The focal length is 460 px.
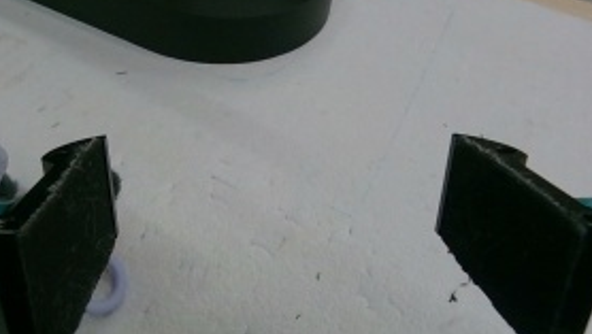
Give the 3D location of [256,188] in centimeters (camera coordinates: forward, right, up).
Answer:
(20.6, -1.8, -1.0)

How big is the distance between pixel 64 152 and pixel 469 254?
90mm

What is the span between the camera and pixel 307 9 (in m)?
0.268

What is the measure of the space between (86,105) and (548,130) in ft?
0.791

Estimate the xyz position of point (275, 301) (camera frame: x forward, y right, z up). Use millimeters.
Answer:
(172, -8, -51)

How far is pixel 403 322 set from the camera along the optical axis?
17.5 centimetres

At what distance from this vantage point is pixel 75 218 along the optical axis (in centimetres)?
8.6

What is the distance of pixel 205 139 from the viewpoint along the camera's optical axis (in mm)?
222

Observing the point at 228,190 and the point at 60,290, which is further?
the point at 228,190

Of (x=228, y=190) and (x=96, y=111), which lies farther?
(x=96, y=111)

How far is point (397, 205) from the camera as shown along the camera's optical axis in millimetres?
211

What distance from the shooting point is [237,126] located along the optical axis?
23.1 centimetres

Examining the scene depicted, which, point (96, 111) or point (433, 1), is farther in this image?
point (433, 1)

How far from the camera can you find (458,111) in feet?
0.859

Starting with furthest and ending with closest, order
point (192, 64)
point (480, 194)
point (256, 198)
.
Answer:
point (192, 64)
point (256, 198)
point (480, 194)

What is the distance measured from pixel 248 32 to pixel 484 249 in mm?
188

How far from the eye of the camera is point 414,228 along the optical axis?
0.204m

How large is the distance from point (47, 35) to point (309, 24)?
0.508 feet

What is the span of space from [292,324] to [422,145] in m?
0.118

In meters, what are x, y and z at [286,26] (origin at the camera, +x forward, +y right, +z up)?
(0.263, -0.006, 0.078)

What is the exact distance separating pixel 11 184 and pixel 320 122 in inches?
5.80

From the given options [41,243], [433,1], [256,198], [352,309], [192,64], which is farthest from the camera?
[433,1]

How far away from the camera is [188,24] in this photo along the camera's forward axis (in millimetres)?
245
